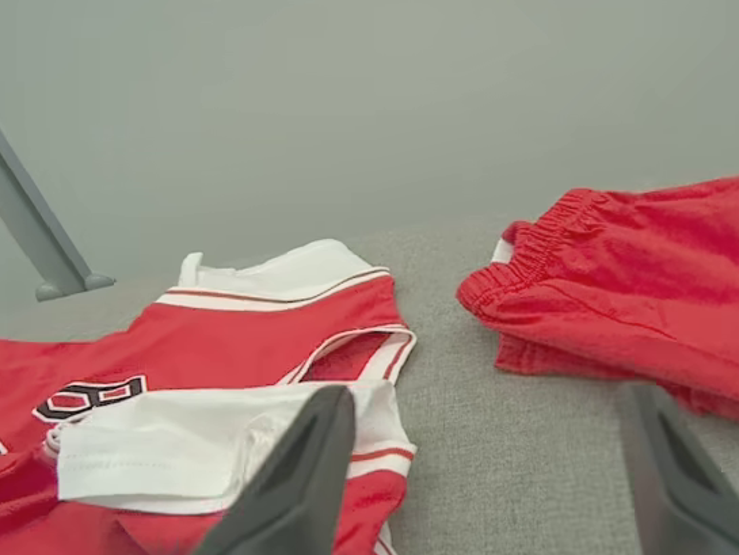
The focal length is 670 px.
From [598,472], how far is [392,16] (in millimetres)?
560

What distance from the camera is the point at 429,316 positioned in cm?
35.3

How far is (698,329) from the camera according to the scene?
0.249 m

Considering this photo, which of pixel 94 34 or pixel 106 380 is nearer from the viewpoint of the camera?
pixel 106 380

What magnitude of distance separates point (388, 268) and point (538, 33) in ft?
1.267

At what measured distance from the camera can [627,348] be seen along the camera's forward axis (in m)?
0.250

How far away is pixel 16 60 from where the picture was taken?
78.4cm

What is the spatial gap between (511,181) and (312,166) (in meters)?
0.226

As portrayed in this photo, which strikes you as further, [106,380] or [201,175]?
[201,175]

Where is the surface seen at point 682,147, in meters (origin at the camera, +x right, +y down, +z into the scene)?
(0.340, -0.143, 0.707)

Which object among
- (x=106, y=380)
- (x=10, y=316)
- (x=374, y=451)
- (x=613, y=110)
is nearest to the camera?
(x=374, y=451)

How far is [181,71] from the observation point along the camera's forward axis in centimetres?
76.1

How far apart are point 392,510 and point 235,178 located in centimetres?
63.9

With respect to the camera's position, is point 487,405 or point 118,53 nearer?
point 487,405

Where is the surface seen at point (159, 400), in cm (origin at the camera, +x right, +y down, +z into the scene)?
(-8.1, 4.9, 27.3)

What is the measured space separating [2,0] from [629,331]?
0.744 m

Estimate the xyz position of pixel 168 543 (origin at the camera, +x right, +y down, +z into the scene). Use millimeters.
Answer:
(-71, 95, 243)

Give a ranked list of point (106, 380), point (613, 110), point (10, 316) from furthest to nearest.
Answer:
1. point (613, 110)
2. point (10, 316)
3. point (106, 380)

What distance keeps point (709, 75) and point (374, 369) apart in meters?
0.546

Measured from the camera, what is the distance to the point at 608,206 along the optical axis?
325mm

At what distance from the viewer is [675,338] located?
246 mm

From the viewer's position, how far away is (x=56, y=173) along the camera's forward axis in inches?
33.84

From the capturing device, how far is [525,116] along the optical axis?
2.355ft
